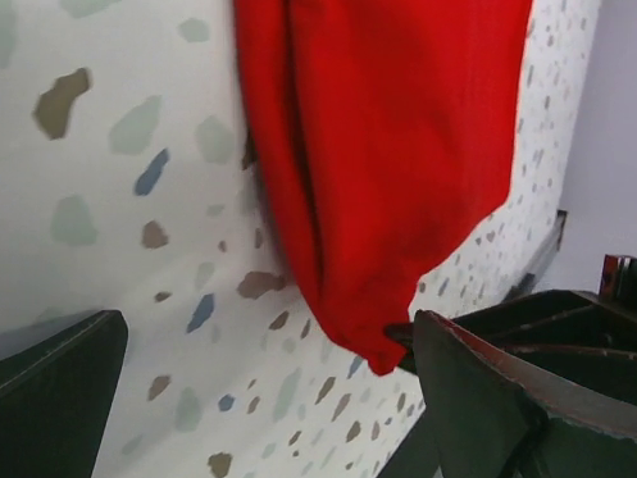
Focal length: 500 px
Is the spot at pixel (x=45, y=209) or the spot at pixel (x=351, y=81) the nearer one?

Out of the spot at pixel (x=45, y=209) and the spot at pixel (x=351, y=81), closest to the camera is the spot at pixel (x=45, y=209).

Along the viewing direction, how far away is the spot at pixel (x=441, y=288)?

The distance from the camera to the spot at pixel (x=441, y=288) comes out to 407 mm.

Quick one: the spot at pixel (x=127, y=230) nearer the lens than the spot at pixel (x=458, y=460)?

no

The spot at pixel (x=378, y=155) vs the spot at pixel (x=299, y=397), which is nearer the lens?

Between the spot at pixel (x=378, y=155) and the spot at pixel (x=299, y=397), the one that comes first in depth is the spot at pixel (x=378, y=155).

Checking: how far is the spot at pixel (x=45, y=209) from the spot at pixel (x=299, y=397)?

A string stretched from the spot at pixel (x=45, y=209) to the spot at pixel (x=299, y=397) would measure 173 mm.

